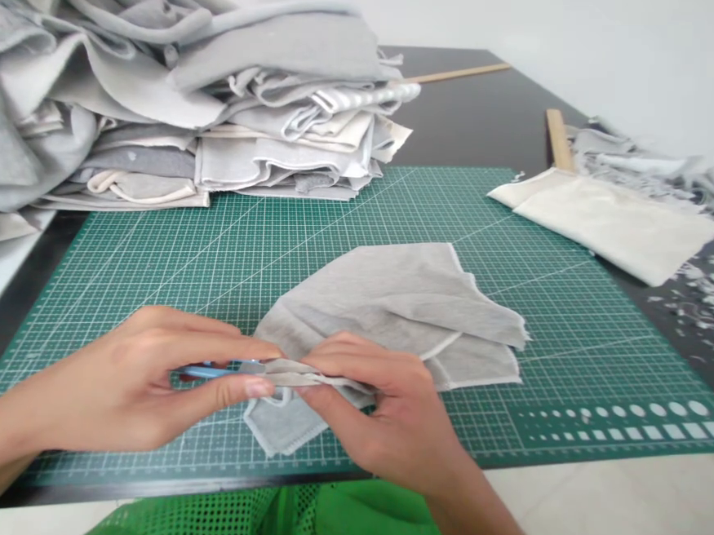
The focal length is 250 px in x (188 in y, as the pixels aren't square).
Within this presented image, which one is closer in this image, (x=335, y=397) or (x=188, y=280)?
(x=335, y=397)

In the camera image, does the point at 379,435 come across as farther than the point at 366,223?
No

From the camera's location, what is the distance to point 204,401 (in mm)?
108

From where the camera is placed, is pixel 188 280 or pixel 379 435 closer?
pixel 379 435

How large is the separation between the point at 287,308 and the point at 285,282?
1.81 inches

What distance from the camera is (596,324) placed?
32.2cm

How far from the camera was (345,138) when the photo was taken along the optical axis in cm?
26.6

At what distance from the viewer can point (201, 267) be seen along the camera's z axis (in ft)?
0.783

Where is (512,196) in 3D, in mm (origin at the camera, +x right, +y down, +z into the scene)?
(205, -129, 404)

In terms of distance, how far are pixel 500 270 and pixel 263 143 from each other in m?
0.329

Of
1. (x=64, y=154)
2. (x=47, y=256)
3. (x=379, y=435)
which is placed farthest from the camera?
(x=47, y=256)

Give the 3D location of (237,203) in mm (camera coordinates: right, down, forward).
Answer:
(-154, -111, 300)

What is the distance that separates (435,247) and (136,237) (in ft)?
1.147

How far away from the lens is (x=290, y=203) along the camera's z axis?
321 mm

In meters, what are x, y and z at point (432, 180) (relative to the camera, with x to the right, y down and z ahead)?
(0.107, -0.173, 0.411)

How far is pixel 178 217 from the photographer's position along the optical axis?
26.6 cm

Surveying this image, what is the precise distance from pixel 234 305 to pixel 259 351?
11.3 cm

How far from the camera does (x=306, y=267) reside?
270 mm

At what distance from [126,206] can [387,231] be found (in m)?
0.324

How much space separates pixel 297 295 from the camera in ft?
0.744

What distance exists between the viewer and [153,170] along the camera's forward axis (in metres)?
0.245

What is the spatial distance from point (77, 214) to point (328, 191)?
345mm

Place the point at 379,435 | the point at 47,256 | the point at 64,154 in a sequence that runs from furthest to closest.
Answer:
the point at 47,256
the point at 64,154
the point at 379,435
